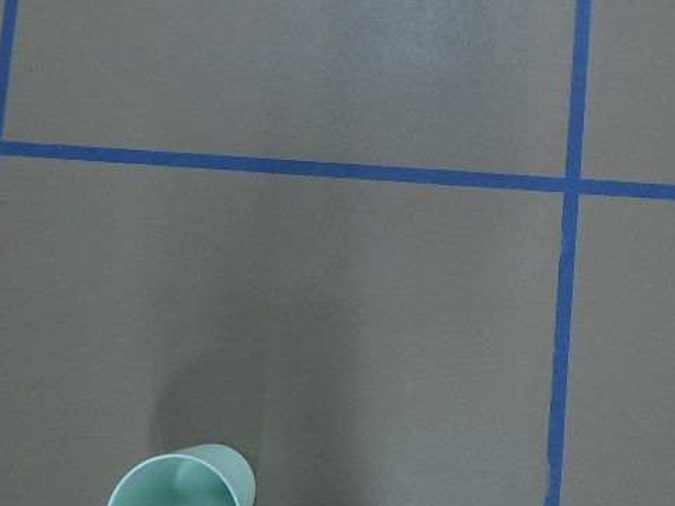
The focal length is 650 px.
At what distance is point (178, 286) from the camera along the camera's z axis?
0.45 metres

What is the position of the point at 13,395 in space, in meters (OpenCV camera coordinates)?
(-0.224, 0.099, 0.448)

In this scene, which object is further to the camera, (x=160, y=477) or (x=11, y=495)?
(x=11, y=495)

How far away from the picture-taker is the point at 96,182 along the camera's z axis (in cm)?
45.7

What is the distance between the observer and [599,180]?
1.428 feet

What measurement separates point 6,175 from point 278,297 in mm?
212

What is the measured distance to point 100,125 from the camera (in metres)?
0.46

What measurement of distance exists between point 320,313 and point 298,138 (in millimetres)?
122

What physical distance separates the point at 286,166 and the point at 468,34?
0.15m

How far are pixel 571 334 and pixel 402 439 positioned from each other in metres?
0.13

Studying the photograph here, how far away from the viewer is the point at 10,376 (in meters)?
0.45

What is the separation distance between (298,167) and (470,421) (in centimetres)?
20.8

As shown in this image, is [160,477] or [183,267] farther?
[183,267]

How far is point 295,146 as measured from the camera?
45.0 cm

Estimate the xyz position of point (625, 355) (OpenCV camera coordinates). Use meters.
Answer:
(0.191, 0.068, 0.425)

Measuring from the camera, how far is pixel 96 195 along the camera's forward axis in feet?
1.50

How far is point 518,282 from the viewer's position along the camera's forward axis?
17.05 inches

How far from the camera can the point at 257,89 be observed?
455 millimetres

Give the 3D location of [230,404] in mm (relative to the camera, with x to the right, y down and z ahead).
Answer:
(-72, 103, 438)

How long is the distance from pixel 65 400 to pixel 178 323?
9.5 cm
